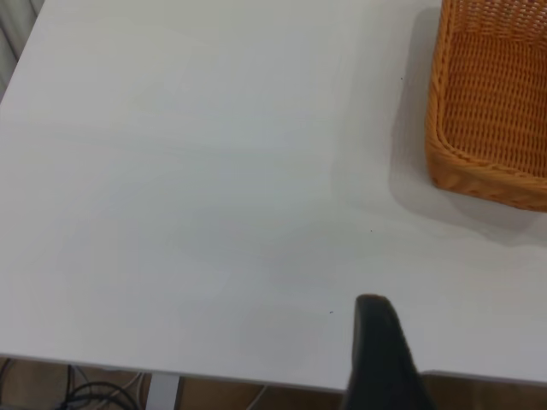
- Distance of the surface at (x=433, y=260) from the lens?
- 49.5 cm
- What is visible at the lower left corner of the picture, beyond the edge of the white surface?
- Several dark and light cables are visible there.
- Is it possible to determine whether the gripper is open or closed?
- It cannot be determined with certainty.
- How far is the brown basket located at (x=491, y=112) from where the picture was taken?
- 58.1 cm
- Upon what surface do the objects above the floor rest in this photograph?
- The woven basket rests on a white tabletop.
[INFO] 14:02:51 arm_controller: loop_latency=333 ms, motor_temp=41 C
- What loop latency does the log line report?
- The log line reports a loop latency of 333 ms.
